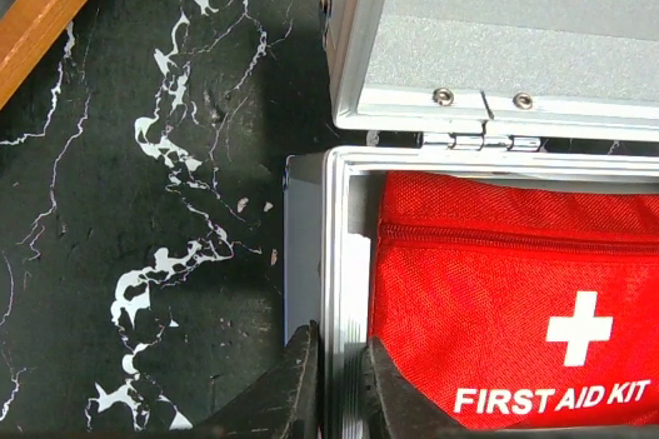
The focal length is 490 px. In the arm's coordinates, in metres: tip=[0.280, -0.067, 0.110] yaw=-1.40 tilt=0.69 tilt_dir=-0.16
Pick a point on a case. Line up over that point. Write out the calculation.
Case: at (487, 66)
Going straight down, the gripper lands at: (296, 280)
Offset right in the image: about 0.052 m
Offset up in the image: about 0.084 m
Image right, in the arm's axes = (cos(yaw), sin(yaw)) = (cos(-1.40), sin(-1.40)) = (0.170, -0.985)
Image up, in the arm's axes = (-sin(yaw), cos(yaw)) = (0.985, 0.170)
Move = offset right * image right + offset up * image up = 0.052 * (0.170, -0.985) + 0.084 * (0.985, 0.170) = (0.092, -0.037) m
Target = tip + move = (0.280, -0.067) + (0.092, -0.037) = (0.372, -0.104) m
Distance to move = sqrt(0.092^2 + (-0.037)^2) = 0.099 m
Lined up already (within 0.02 m)? 0.099 >= 0.02, so no
